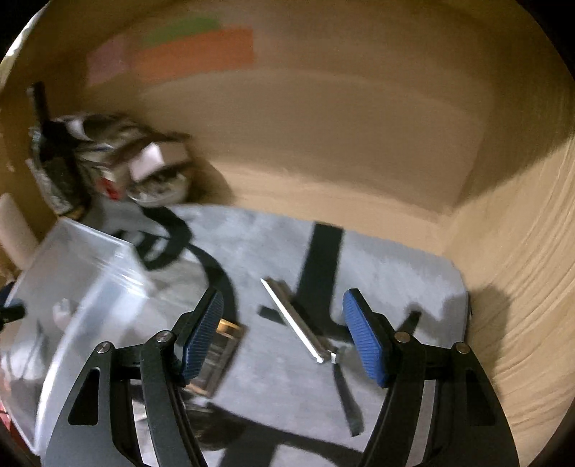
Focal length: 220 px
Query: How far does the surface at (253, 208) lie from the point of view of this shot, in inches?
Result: It's 14.7 inches away.
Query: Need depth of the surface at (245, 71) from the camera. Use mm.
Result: Somewhere near 225 millimetres.
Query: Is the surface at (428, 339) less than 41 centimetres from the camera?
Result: Yes.
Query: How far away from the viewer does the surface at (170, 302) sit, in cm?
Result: 21.5 centimetres or so.
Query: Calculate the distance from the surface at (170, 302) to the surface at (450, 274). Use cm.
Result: It comes to 33.8 centimetres.
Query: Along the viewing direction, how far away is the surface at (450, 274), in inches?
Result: 8.6 inches.
